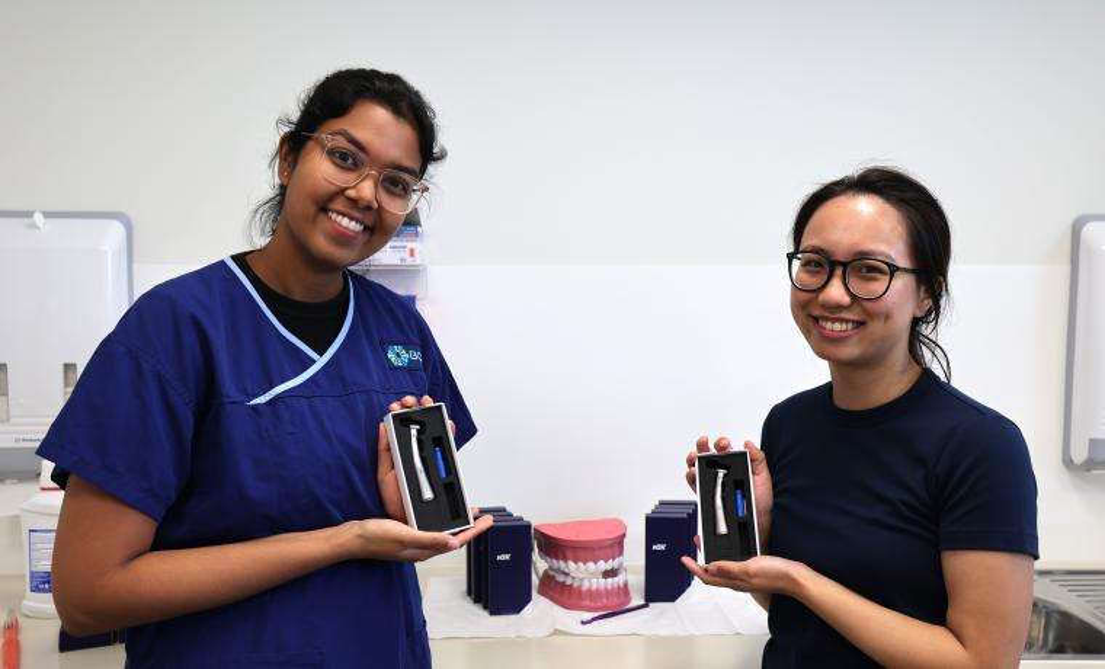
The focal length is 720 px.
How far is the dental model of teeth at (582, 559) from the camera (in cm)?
174.9
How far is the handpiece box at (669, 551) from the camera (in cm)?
177.3
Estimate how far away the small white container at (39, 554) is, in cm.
162.0
